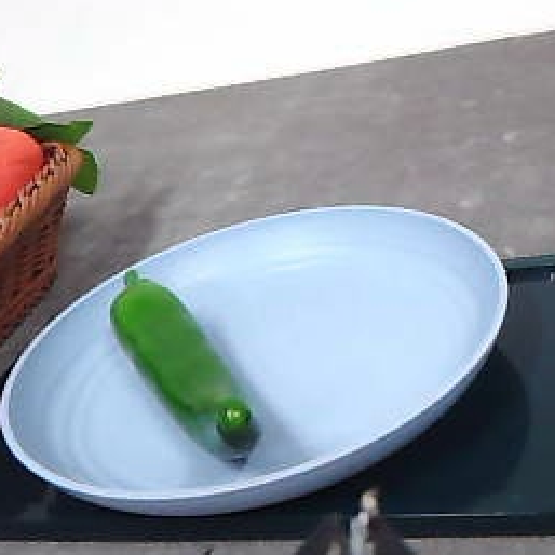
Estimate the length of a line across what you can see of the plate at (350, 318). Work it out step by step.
Physical span ≈ 18.8 cm
Opposite edges: (9, 446), (507, 280)
Span in the image = √((507 − 9)² + (446 − 280)²) = 525 px
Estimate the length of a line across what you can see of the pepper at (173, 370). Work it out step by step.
Physical span ≈ 2.6 cm
Opposite edges: (152, 385), (211, 346)
Span in the image = √((211 − 152)² + (385 − 346)²) = 71 px
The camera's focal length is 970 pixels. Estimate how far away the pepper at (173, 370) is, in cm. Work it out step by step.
Distance = focal length × physical span / span in the image = 970 × 2.6 / 71 = 35.5 cm
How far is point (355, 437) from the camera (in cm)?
34.0
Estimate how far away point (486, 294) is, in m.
0.368
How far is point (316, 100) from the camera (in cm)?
68.7
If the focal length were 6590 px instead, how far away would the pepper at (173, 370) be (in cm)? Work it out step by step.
Distance = focal length × physical span / span in the image = 6590 × 2.6 / 71 = 241.3 cm
